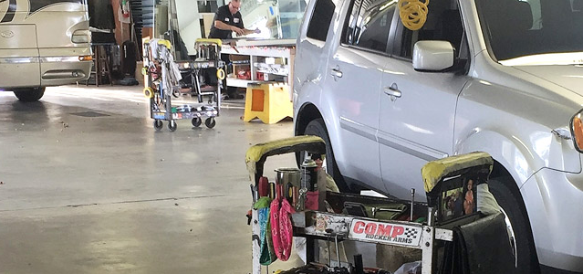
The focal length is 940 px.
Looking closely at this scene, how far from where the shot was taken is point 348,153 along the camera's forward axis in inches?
222

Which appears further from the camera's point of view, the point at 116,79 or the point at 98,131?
the point at 116,79

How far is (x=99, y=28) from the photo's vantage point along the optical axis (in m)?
19.3

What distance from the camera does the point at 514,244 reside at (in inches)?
159

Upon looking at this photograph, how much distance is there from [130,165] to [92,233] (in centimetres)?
263

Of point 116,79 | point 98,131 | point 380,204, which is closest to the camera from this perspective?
point 380,204

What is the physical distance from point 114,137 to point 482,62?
276 inches

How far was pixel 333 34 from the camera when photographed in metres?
5.99

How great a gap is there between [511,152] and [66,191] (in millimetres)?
4645

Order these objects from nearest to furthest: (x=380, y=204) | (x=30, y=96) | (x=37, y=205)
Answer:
(x=380, y=204)
(x=37, y=205)
(x=30, y=96)

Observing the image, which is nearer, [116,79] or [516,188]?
[516,188]

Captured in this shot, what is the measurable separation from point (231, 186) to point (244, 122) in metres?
4.18

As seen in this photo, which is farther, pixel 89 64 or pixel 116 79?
pixel 116 79

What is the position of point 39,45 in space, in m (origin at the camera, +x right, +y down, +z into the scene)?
(-3.33, -1.22, 12.80)

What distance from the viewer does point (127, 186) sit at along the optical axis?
791cm

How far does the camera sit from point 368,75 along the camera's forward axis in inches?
211

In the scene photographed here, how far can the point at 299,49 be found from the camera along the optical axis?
650 centimetres

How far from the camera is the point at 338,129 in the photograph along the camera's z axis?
5.73m

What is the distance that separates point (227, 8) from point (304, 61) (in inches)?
322

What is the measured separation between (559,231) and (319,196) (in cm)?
101

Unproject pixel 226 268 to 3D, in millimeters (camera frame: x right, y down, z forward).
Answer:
(-363, 741, 5416)

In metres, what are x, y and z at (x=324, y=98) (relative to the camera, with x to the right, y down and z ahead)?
(0.21, -0.24, 5.93)

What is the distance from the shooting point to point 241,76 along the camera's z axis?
1341 centimetres
